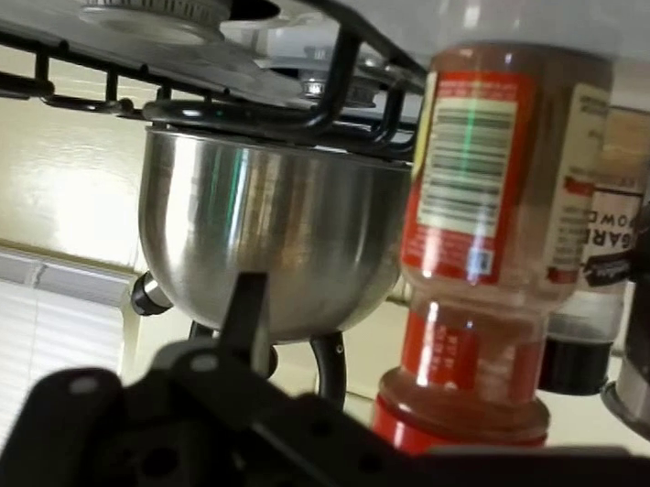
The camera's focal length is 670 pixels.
Estimate the distance between the camera and the barcode at pixel (471, 141). Approx. 15.6cm
Can u tell how long the barcode at pixel (471, 141) is Approx. 3.1cm
Could you tell me the width of the barcode at pixel (471, 141)? Approx. 2.0cm
In three-dimensional space, how far apart are the red-capped spice bottle at pixel (515, 95) and the barcode at pixel (471, 141)? Approx. 1.4cm
